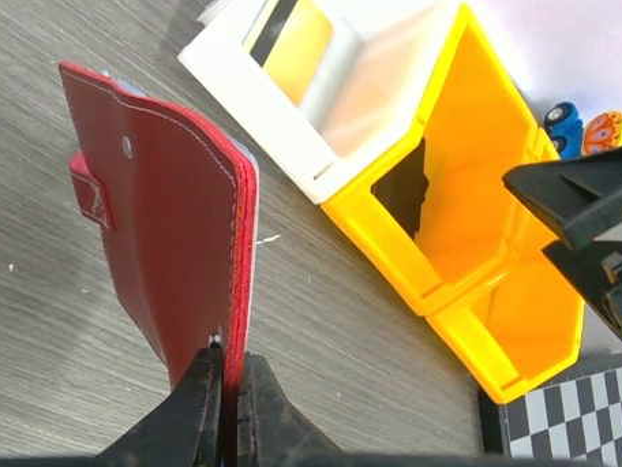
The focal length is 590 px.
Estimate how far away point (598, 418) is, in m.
0.595
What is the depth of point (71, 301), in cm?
28.5
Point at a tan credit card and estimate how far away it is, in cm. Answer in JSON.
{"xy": [291, 33], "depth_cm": 40.4}
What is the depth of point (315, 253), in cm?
39.6
